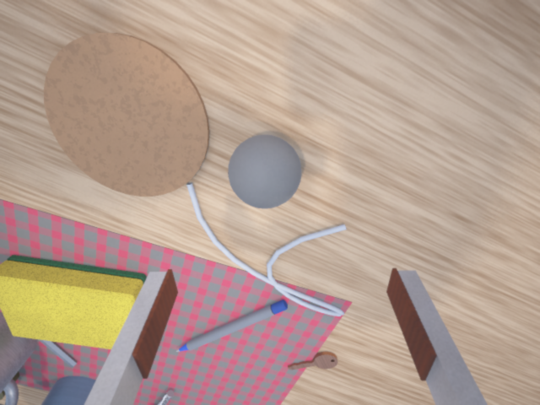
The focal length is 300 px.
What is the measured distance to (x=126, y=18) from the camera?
161mm

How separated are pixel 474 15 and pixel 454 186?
0.097 metres

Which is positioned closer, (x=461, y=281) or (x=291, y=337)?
(x=461, y=281)

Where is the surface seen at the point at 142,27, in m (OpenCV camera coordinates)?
(-0.068, -0.094, 0.162)

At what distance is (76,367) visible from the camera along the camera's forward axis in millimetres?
327

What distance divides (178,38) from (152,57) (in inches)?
0.70

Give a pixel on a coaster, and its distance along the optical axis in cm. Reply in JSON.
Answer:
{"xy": [126, 114], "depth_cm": 18.2}

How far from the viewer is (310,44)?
0.531ft

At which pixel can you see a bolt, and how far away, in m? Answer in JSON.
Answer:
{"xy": [166, 397], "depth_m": 0.331}

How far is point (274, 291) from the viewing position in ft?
0.833

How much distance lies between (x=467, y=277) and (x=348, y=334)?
111 mm

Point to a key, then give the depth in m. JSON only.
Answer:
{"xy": [317, 361], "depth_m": 0.293}

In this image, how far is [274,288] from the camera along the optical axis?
0.252m

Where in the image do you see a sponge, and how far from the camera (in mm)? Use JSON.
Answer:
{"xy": [67, 300], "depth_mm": 235}

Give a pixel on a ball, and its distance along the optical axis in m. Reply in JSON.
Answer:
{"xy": [264, 171], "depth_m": 0.156}

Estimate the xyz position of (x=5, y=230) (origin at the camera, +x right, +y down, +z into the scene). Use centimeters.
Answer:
(-20.7, 2.2, 23.7)

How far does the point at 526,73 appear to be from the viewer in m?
0.163

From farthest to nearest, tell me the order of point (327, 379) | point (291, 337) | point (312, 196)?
point (327, 379) > point (291, 337) > point (312, 196)

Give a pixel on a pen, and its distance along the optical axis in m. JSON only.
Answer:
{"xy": [235, 325], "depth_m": 0.267}

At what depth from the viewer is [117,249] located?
240 mm

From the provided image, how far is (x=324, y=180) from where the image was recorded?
0.201 metres

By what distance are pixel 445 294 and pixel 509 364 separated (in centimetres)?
12.0

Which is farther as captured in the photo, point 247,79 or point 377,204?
point 377,204
